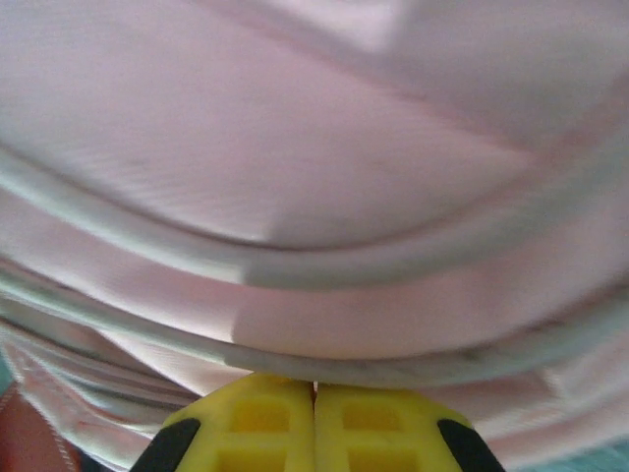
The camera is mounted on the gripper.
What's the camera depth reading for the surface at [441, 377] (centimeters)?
7.8 cm.
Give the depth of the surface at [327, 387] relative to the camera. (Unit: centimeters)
7.4 cm.
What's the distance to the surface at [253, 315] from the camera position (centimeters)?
8.0 cm.
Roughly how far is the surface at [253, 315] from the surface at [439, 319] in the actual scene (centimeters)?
3.8 cm.
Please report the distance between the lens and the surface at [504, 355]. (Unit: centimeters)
7.9 cm.
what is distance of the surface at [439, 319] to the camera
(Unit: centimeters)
7.8 cm.
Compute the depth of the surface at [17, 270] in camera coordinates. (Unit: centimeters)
8.2 cm.
